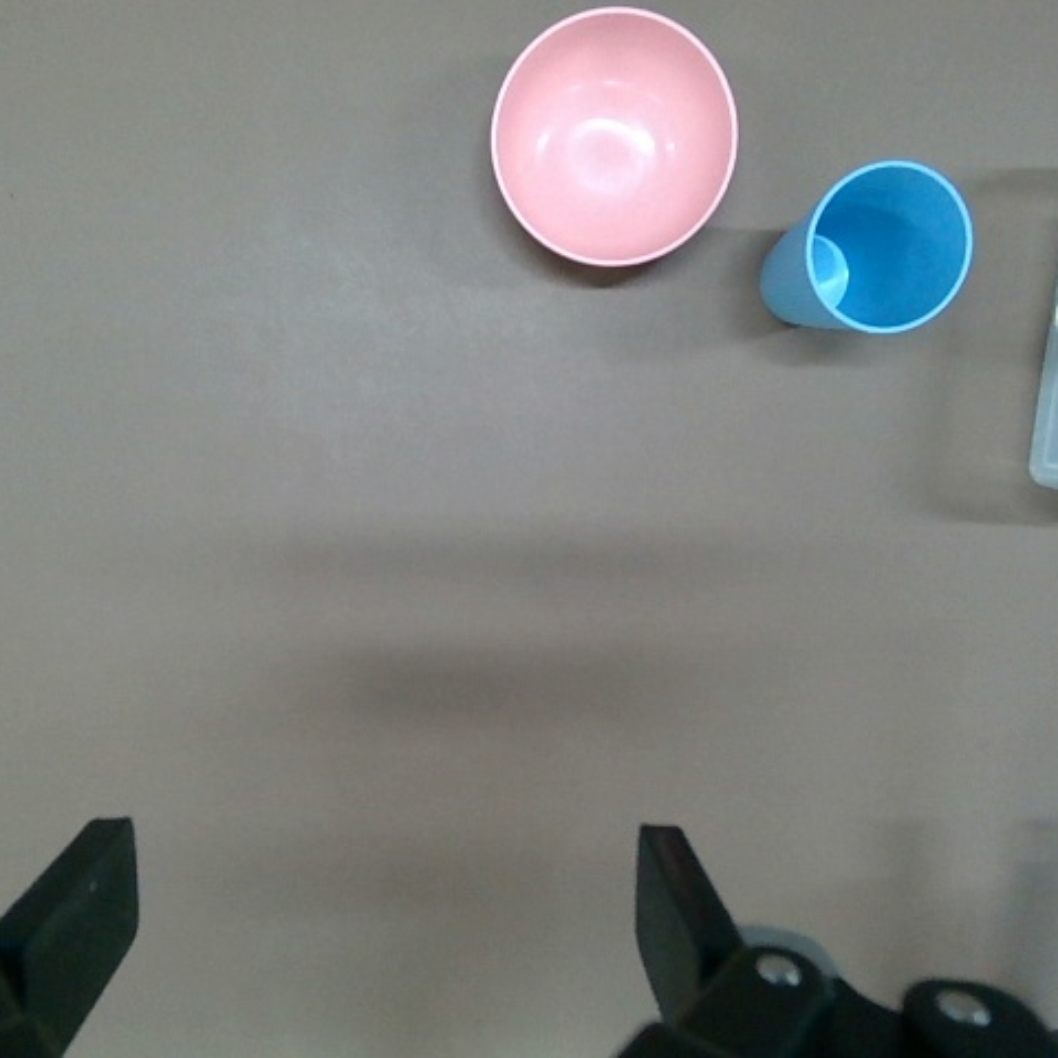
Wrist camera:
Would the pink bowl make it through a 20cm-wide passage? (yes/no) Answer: Yes
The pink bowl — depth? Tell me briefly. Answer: Looking through the camera, the pink bowl is about 50.3cm away.
